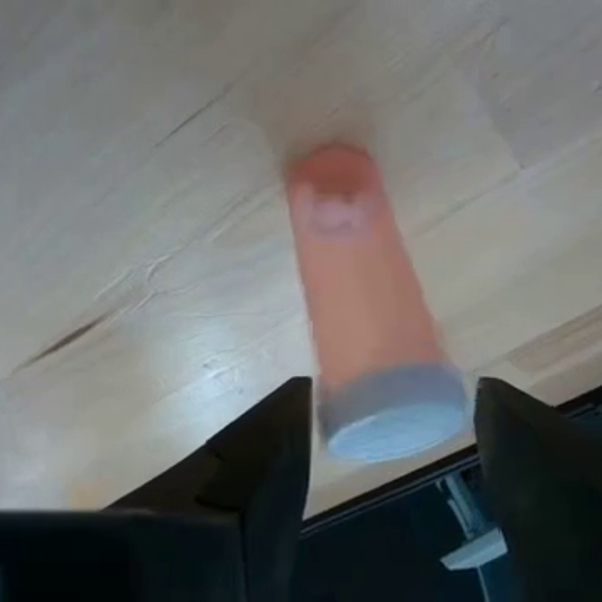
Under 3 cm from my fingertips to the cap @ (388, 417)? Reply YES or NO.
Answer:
YES
